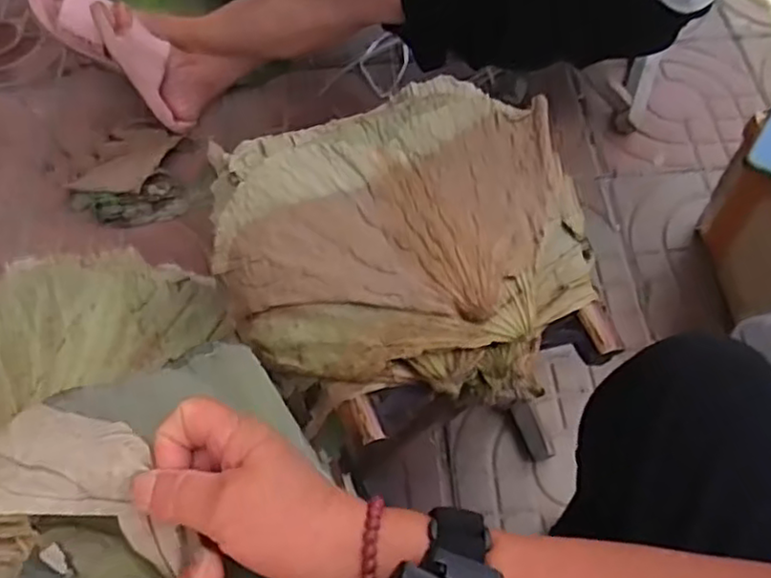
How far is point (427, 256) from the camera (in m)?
0.632
